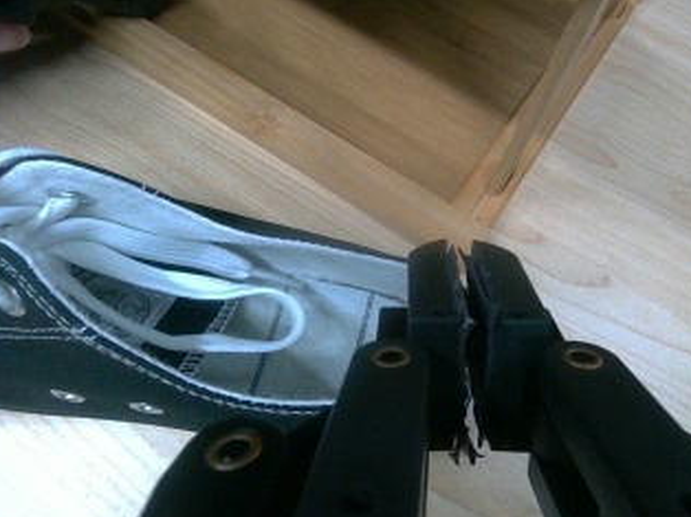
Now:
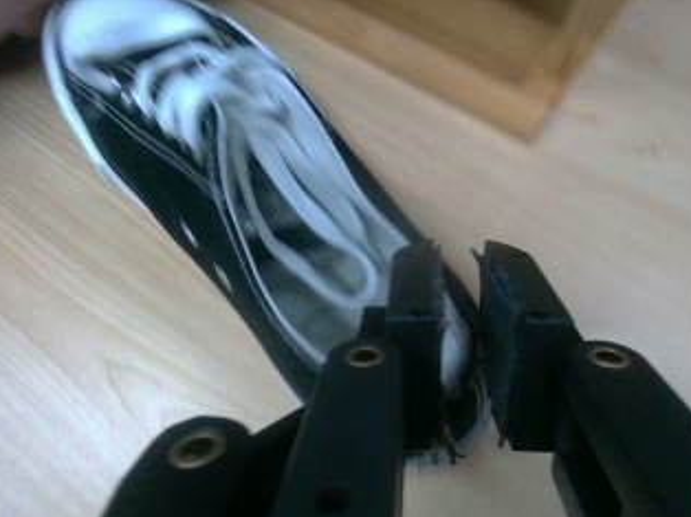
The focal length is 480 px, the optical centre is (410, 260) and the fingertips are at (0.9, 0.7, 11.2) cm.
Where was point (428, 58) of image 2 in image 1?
[349, 162]
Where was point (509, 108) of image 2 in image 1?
[444, 229]
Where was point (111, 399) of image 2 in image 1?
out of view
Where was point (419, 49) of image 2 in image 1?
[338, 149]
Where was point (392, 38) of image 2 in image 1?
[307, 132]
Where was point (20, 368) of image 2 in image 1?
out of view
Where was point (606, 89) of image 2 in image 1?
[555, 199]
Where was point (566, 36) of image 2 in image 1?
[514, 137]
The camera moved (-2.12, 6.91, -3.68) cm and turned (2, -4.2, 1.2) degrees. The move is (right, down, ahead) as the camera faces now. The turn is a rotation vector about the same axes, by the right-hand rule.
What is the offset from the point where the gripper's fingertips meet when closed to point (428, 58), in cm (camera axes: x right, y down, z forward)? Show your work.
In image 1: (349, 162)
Lens distortion: small
Corrected for the turn = (349, 162) rotated by (-2, 4.2, -1.2) degrees = (383, 181)
Parallax in y = 181 - 58 = 123 px
Pixels from centre = 181 - 260 = -79 px
Depth = (focal length × move down - pixels from centre × move ahead) / parallax = (480 × 6.91 - (-79) × (-3.68)) / 123 = (3316.8 - 290.72) / 123 = 3026.08 / 123 = 24.6 cm
Right of the camera = (x - centre x) × depth / focal length = (428 - 410) × 24.6 / 480 = 0.9 cm
Down from the camera = (y - centre y) × depth / focal length = (58 - 260) × 24.6 / 480 = -10.4 cm
From the fingertips = (right, down, depth) - fingertips = (0.9, -10.4, 24.6) - (0.9, 0.7, 11.2) = (0.0, -11.1, 13.4) cm
Between the fingers? no
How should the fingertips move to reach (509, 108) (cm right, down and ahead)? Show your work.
In image 1: (444, 229)
Lens distortion: small
Corrected for the turn = (444, 229) rotated by (-2, 4.2, -1.2) degrees = (479, 245)
Parallax in y = 245 - 108 = 137 px
Pixels from centre = 245 - 260 = -15 px
Depth = (focal length × move down - pixels from centre × move ahead) / parallax = (480 × 6.91 - (-15) × (-3.68)) / 137 = (3316.8 - 55.2) / 137 = 3261.6 / 137 = 23.8 cm
Right of the camera = (x - centre x) × depth / focal length = (509 - 410) × 23.8 / 480 = 4.9 cm
Down from the camera = (y - centre y) × depth / focal length = (108 - 260) × 23.8 / 480 = -7.5 cm
From the fingertips = (right, down, depth) - fingertips = (4.9, -7.5, 23.8) - (0.9, 0.7, 11.2) = (4.0, -8.2, 12.6) cm
Between the fingers? no
